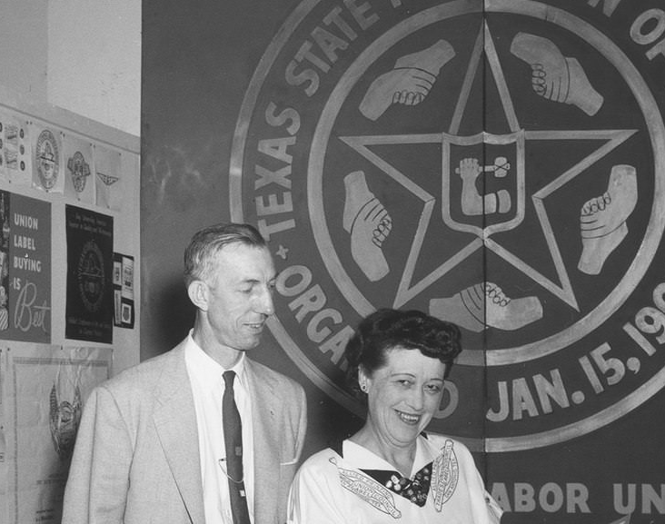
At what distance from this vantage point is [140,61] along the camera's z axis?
5.18 meters

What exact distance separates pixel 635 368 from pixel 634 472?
0.29 meters

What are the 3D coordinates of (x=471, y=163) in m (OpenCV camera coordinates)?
(0.40, -0.29, 4.46)

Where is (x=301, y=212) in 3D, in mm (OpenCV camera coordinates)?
(-94, -148, 4515)

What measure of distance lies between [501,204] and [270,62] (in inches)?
32.1

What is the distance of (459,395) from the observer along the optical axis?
4387 millimetres

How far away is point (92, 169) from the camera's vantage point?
15.7 ft

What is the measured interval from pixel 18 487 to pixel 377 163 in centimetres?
141

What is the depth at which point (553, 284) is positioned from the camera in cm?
438

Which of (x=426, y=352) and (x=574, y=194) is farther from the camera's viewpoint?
(x=574, y=194)

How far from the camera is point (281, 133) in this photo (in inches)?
179

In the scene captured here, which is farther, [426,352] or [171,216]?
[171,216]

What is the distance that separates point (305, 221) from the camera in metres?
4.52

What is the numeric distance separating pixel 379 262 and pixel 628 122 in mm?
808

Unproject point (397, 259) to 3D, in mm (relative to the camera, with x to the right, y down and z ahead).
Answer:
(189, -7, 4468)

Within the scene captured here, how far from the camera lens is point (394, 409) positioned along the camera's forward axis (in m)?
3.14

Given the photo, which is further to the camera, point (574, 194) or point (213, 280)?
point (574, 194)

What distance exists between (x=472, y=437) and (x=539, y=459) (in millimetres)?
196

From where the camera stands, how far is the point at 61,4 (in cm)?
533

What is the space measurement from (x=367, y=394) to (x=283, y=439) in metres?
0.24

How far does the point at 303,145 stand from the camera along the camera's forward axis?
4.54 m
